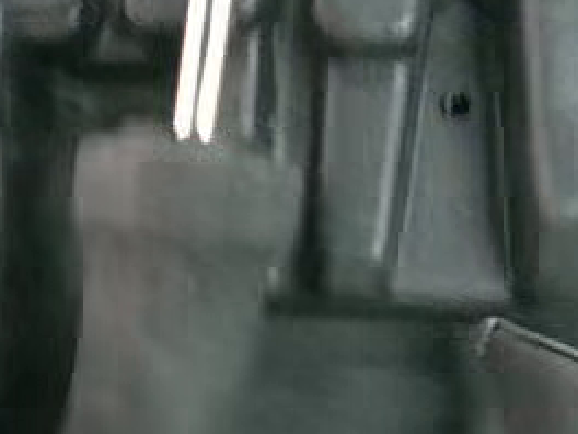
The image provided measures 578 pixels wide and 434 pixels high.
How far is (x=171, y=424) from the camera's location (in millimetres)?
84

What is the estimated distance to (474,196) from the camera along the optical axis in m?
0.105

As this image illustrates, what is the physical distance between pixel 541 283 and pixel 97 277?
0.161 feet

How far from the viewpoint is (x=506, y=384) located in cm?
9.9

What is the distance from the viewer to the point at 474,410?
0.102m

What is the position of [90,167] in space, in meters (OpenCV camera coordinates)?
(-0.020, -0.005, 0.088)

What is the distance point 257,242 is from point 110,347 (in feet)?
0.061

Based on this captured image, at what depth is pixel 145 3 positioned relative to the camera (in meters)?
0.104

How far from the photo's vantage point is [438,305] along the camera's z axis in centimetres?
10.3

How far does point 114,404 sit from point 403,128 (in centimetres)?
4.7

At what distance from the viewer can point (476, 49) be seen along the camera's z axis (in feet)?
0.357

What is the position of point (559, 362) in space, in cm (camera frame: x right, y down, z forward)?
(2.7, 1.5, 9.0)

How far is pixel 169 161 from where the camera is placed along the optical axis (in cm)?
8.7

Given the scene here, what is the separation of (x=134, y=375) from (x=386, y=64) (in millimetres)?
47

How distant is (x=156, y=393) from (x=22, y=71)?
1.79 inches

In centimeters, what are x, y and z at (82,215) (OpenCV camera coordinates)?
(-2.1, 0.0, 8.8)

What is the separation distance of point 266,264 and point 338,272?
0.046 feet

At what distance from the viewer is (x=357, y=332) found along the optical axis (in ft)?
0.340
